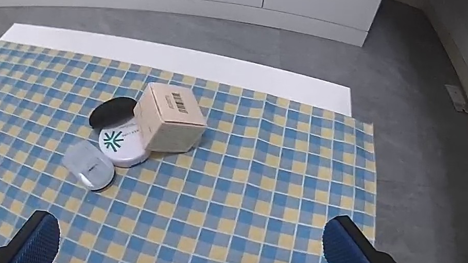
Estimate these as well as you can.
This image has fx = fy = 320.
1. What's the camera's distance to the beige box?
That's 28cm.
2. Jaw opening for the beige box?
I'd say 7cm.
